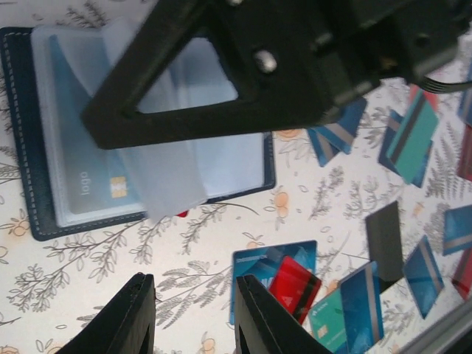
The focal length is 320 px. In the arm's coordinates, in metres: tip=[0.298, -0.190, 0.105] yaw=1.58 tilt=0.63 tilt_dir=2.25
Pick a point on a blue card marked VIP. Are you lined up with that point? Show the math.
Blue card marked VIP: at (422, 273)
Where the gripper would land, going straight down: (111, 229)
Error right in the image ≈ 0.339 m
Error up in the image ≈ -0.092 m
Image right, in the arm's axes = (cos(yaw), sin(yaw)) = (cos(1.58), sin(1.58)) = (-0.009, 1.000)
Image up, in the arm's axes = (-sin(yaw), cos(yaw)) = (-1.000, -0.009)
Move = error right × image right + error up × image up = 0.339 × (-0.009, 1.000) + (-0.092) × (-1.000, -0.009) = (0.089, 0.340) m
Target = tip + move = (0.298, -0.190) + (0.089, 0.340) = (0.387, 0.150) m
Distance to move = √(0.089² + 0.340²) = 0.351 m
Lined up (within 0.02 m)? 0.351 ≥ 0.02, so no
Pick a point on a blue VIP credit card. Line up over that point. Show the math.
Blue VIP credit card: at (461, 236)
Where the gripper would land, going straight down: (111, 229)
Error right in the image ≈ 0.424 m
Error up in the image ≈ -0.062 m
Image right, in the arm's axes = (cos(yaw), sin(yaw)) = (cos(1.58), sin(1.58)) = (-0.009, 1.000)
Image up, in the arm's axes = (-sin(yaw), cos(yaw)) = (-1.000, -0.009)
Move = error right × image right + error up × image up = 0.424 × (-0.009, 1.000) + (-0.062) × (-1.000, -0.009) = (0.058, 0.425) m
Target = tip + move = (0.298, -0.190) + (0.058, 0.425) = (0.356, 0.235) m
Distance to move = √(0.058² + 0.425²) = 0.429 m
Lined up already (within 0.02 m)? 0.429 ≥ 0.02, so no
